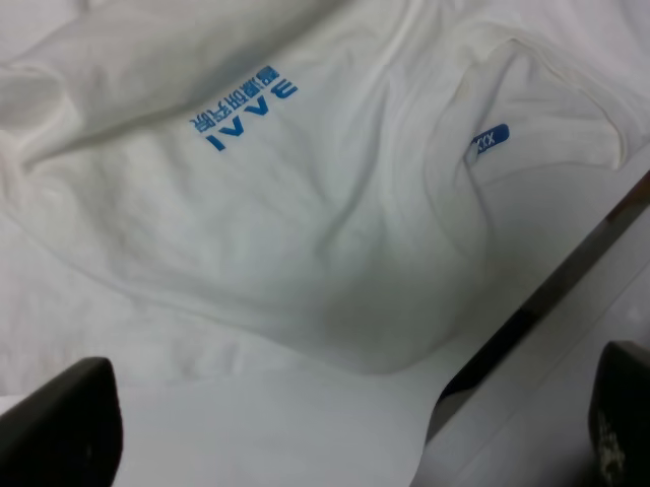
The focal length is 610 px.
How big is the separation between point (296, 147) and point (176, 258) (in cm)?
8.2

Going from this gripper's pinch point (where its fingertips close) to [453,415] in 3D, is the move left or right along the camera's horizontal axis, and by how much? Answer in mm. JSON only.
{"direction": "right", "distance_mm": 65}

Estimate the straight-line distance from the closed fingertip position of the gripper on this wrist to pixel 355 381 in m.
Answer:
0.208

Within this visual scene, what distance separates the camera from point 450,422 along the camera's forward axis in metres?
0.343

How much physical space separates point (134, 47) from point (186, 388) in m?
0.161

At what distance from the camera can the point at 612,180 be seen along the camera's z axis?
37.7cm

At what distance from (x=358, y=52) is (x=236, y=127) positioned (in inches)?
3.13

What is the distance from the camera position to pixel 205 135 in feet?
1.008

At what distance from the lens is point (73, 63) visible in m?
0.245

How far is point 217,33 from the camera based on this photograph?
0.274 m

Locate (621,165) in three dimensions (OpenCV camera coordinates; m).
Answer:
(0.176, -0.049, 0.376)

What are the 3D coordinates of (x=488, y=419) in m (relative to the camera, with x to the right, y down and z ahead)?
(0.089, 0.097, 0.349)

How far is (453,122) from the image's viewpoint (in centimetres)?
33.4

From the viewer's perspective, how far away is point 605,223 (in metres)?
0.376

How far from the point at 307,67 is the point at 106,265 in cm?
14.3

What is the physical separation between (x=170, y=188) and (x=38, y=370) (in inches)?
4.15

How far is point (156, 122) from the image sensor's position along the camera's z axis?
30.1 cm

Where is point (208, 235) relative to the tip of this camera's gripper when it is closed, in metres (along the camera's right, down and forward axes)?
(-0.064, -0.036, 0.183)

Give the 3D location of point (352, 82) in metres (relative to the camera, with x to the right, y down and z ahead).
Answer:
(0.012, -0.088, 0.329)

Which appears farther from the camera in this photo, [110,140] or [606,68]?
[606,68]

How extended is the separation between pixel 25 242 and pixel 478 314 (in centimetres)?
23.5

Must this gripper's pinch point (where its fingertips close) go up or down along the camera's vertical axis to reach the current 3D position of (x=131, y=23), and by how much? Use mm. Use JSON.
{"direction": "up", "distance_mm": 121}

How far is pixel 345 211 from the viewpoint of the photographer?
0.326m
